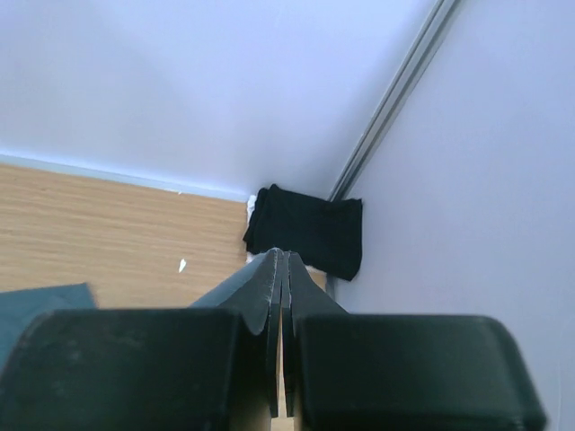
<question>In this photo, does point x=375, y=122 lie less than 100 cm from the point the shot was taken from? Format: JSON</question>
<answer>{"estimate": true}</answer>
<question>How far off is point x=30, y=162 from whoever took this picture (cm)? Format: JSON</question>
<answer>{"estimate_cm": 73.5}</answer>
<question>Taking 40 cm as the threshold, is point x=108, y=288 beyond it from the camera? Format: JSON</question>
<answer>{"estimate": true}</answer>
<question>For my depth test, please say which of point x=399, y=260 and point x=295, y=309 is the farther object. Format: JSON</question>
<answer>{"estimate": "point x=399, y=260"}</answer>
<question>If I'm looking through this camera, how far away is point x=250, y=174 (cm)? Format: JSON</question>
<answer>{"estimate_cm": 82.0}</answer>
